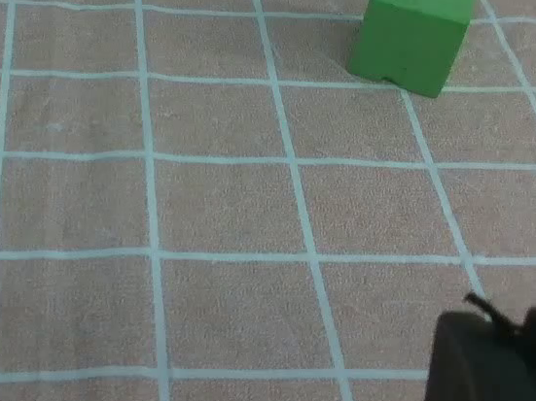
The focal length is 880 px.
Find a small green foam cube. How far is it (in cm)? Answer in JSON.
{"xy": [418, 11], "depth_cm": 30.9}
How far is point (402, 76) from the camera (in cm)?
32.7
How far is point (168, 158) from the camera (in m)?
0.295
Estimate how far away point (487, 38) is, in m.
0.359
